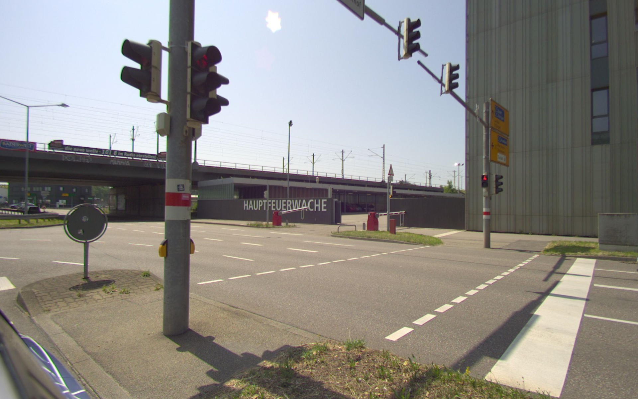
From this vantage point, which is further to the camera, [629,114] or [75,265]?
[629,114]

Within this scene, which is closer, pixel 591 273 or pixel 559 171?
pixel 591 273

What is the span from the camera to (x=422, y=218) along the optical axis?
24.3 m

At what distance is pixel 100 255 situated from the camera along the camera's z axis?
10.1m

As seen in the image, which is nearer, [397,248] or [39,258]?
[39,258]

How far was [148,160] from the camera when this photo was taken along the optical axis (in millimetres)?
41617

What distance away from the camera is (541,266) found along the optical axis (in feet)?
30.8

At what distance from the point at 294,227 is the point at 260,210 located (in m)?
9.62

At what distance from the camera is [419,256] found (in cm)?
1127

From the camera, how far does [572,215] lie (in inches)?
717

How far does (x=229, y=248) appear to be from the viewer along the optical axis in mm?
12645

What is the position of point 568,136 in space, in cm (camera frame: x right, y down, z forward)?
(1412, -332, 1842)

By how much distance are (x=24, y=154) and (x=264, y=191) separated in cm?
2563

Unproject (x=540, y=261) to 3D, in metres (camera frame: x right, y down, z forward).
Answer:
(7.00, 1.91, 10.25)

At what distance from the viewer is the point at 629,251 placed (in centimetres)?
1171

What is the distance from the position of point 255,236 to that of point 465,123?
1537cm

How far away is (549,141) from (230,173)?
39.8 metres

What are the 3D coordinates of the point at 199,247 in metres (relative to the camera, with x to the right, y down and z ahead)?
(-4.52, 1.87, 13.02)

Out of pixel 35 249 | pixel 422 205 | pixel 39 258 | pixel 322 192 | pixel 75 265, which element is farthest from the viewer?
pixel 322 192

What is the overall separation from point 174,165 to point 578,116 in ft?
138

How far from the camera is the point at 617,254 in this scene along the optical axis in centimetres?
1110

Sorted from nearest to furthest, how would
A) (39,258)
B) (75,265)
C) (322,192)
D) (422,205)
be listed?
1. (75,265)
2. (39,258)
3. (422,205)
4. (322,192)

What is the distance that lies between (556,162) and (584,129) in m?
2.07
